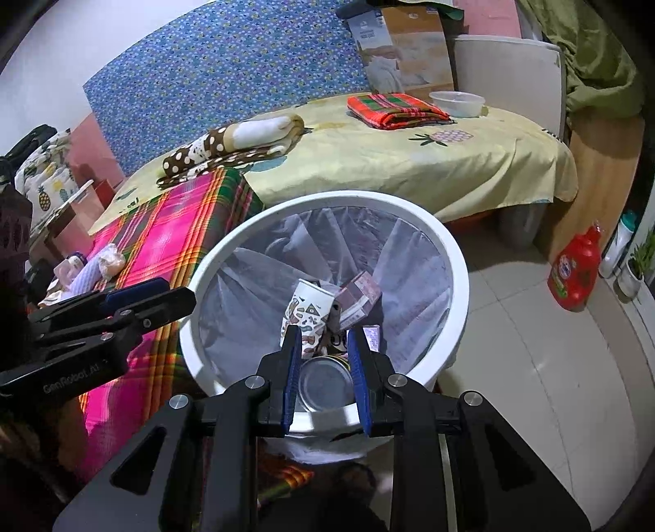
How far back from the lens is the white trash bin seen at column 455, row 262, in cm? A rough figure will do.
=> 17 centimeters
Calculate the distance from the can seen at column 326, row 381 to the surface at column 409, row 414. I need it in cm. A rough figure will do.
=> 13 centimeters
What's farther from the viewpoint: the crumpled tissue seen at column 109, row 257 or the can seen at column 326, row 381?
=> the crumpled tissue
